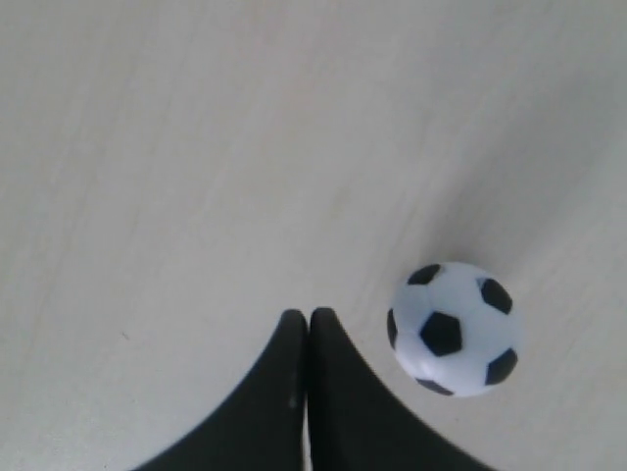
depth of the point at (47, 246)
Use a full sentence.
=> From where the picture was taken, the point at (47, 246) is about 15.2 cm away.
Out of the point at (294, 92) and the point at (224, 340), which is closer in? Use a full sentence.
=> In the depth comparison of the point at (294, 92) and the point at (224, 340), the closer one is the point at (294, 92).
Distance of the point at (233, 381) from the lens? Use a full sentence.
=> Looking through the camera, the point at (233, 381) is about 16.2 cm away.
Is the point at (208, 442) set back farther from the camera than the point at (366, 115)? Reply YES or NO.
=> NO
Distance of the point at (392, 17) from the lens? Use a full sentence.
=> Judging by eye, the point at (392, 17) is 12.7 cm from the camera.
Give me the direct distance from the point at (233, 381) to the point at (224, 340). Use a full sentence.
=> As the crow flies, the point at (233, 381) to the point at (224, 340) is 1.6 cm.
